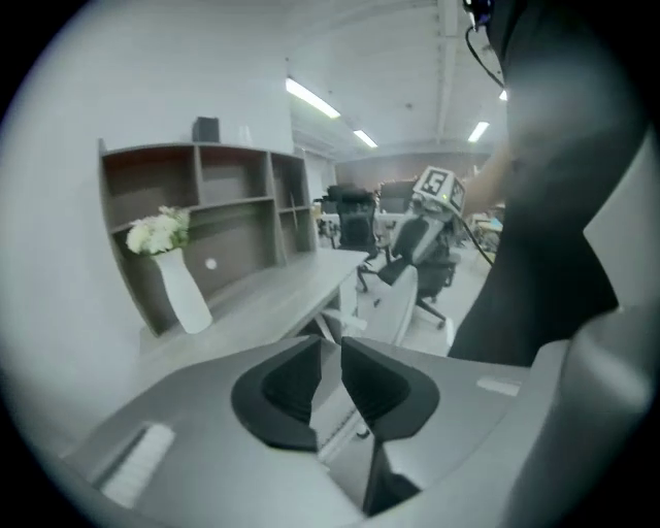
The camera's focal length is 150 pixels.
Question: Is the spot at pixel (270, 363) in excess of 0.03 meters from the lens? True or false?
Answer: true

Question: Measure the spot at pixel (279, 268) to the spot at pixel (270, 363), straight line.
Answer: 0.74 meters

Question: depth from camera for the spot at pixel (386, 278)
Answer: 1.21 meters

Question: Which is the more distant of the spot at pixel (433, 306) and the spot at pixel (406, 125)?
Answer: the spot at pixel (406, 125)

Question: Depth of the spot at pixel (279, 268) from the viewer?
Answer: 0.78 meters

Question: Which one is closer up, the spot at pixel (434, 245) or the spot at pixel (323, 184)?
Answer: the spot at pixel (434, 245)

